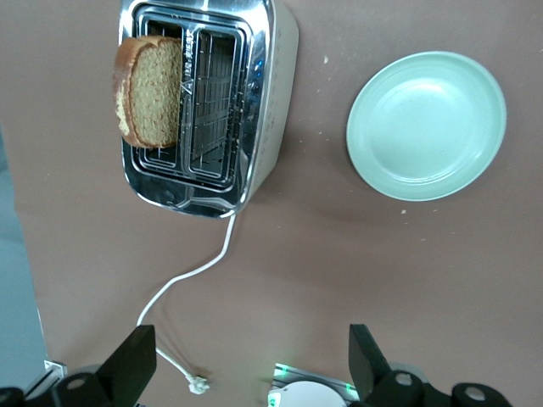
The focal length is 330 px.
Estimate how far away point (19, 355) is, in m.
0.856
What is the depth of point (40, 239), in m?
0.686
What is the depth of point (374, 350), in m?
0.124
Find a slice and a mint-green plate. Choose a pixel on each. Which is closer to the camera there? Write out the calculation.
Slice: at (148, 61), depth ≈ 29.3 cm
Mint-green plate: at (428, 118), depth ≈ 44.9 cm
Comparison: 29.3 < 44.9
Closer: slice
